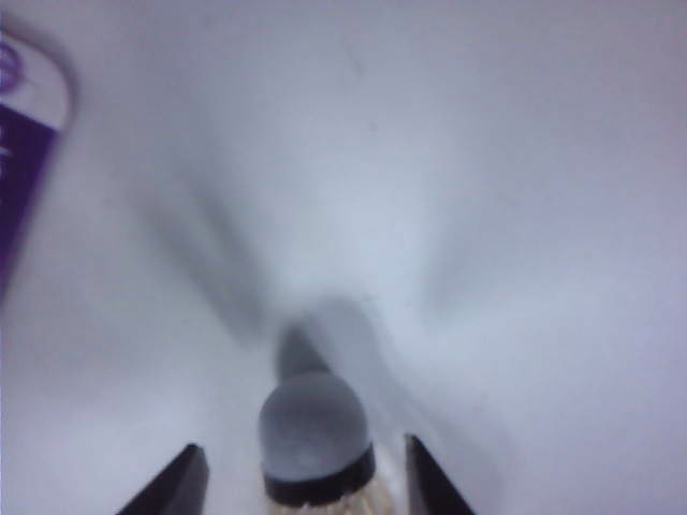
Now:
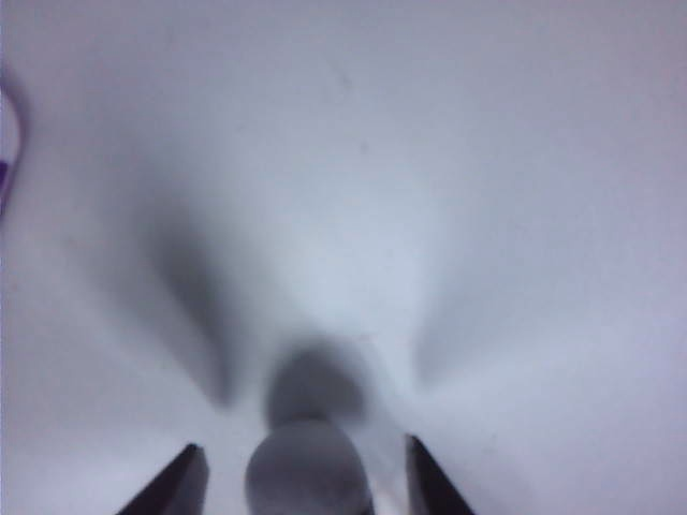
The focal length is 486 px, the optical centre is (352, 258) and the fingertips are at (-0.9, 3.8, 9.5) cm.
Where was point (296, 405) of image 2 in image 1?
[304, 360]
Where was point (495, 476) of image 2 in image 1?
[484, 433]
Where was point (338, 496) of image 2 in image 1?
[344, 434]
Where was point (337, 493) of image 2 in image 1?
[343, 431]
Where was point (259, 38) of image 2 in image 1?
[282, 27]
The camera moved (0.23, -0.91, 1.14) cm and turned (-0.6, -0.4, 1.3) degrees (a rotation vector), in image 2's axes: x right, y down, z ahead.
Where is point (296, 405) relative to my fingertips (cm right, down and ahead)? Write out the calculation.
Same point in image 1: (304, 360)
Lens distortion: small
Without the rotation = (304, 360) rotated by (0.6, 0.4, -1.3) degrees = (310, 356)
Parallax in y = 356 − 405 = -49 px
Pixels from centre = 356 − 258 = 98 px
Depth = (focal length × move down − pixels from centre × move ahead) ÷ parallax = (486 × (-0.91) − 98 × 1.14) ÷ (-49) = (-442.26 − 111.72) ÷ (-49) = -553.98 ÷ (-49) = 11.3 cm
Right of the camera = (x − centre x) × depth ÷ focal length = (296 − 352) × 11.3 ÷ 486 = -1.3 cm
Down from the camera = (y − centre y) × depth ÷ focal length = (405 − 258) × 11.3 ÷ 486 = 3.4 cm
From the fingertips = (right, down, depth) − fingertips = (-1.3, 3.4, 11.3) − (-0.9, 3.8, 9.5) = (-0.4, -0.4, 1.8) cm
If I closed now, would that point be between the fingertips? no
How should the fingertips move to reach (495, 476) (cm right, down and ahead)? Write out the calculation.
Same point in image 1: (484, 433)
Lens distortion: small
Without the rotation = (484, 433) rotated by (0.6, 0.4, -1.3) degrees = (491, 425)
Parallax in y = 425 − 476 = -51 px
Pixels from centre = 425 − 258 = 167 px
Depth = (focal length × move down − pixels from centre × move ahead) ÷ parallax = (486 × (-0.91) − 167 × 1.14) ÷ (-51) = (-442.26 − 190.38) ÷ (-51) = -632.64 ÷ (-51) = 12.4 cm
Right of the camera = (x − centre x) × depth ÷ focal length = (495 − 352) × 12.4 ÷ 486 = 3.6 cm
Down from the camera = (y − centre y) × depth ÷ focal length = (476 − 258) × 12.4 ÷ 486 = 5.6 cm
From the fingertips = (right, down, depth) − fingertips = (3.6, 5.6, 12.4) − (-0.9, 3.8, 9.5) = (4.5, 1.8, 2.9) cm
If I closed now, would that point be between the fingertips? no
